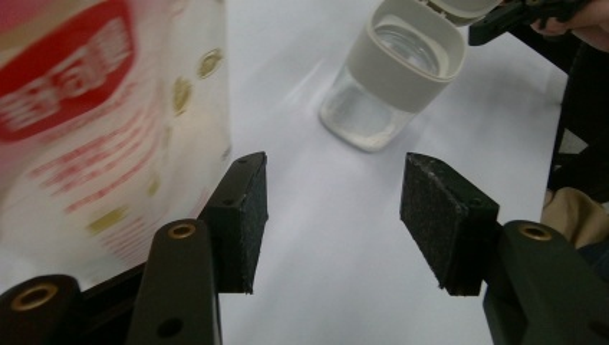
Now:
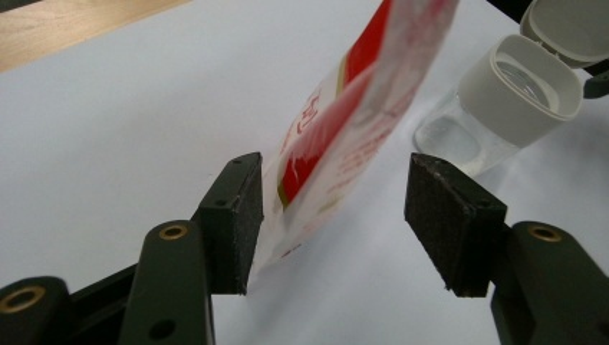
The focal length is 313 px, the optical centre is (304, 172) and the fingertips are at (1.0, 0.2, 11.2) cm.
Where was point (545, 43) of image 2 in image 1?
[430, 2]
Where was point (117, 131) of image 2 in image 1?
out of view
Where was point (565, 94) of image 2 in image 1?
[452, 52]
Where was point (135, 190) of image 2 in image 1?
out of view
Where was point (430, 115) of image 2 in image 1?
[332, 88]
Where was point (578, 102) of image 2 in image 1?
[460, 61]
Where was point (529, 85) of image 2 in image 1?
[420, 46]
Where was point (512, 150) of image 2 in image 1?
[408, 116]
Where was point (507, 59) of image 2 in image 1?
[394, 21]
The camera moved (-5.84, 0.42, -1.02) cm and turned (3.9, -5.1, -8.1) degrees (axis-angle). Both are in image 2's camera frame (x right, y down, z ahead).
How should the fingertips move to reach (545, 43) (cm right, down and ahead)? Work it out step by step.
Match in image 1: (430, 2)
Lens distortion: small
With the camera's turn undone = (430, 2) rotated by (-3.9, 5.1, 8.1) degrees = (481, 43)
Parallax in x = 481 - 545 = -64 px
Pixels from centre = 481 - 304 = 177 px
Depth = (focal length × move right - pixels from centre × move ahead) / parallax = (313 × (-5.84) - 177 × (-1.02)) / (-64) = (-1827.92 - (-180.54)) / (-64) = -1647.38 / (-64) = 25.7 cm
Right of the camera ≈ 20.0 cm
Down from the camera ≈ -10.8 cm
Offset = (right, down, depth) - fingertips = (20.0, -10.8, 25.7) - (1.0, 0.2, 11.2) = (19.0, -11.0, 14.5) cm
Between the fingers? no
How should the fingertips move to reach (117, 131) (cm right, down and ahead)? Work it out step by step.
Match in image 1: out of view, so can't triangulate
Depth by eye ≈ 23.0 cm
Right of the camera ≈ -13.9 cm
Down from the camera ≈ -3.1 cm
Offset = (right, down, depth) - fingertips = (-13.9, -3.1, 23.0) - (1.0, 0.2, 11.2) = (-14.9, -3.3, 11.8) cm
Between the fingers? no
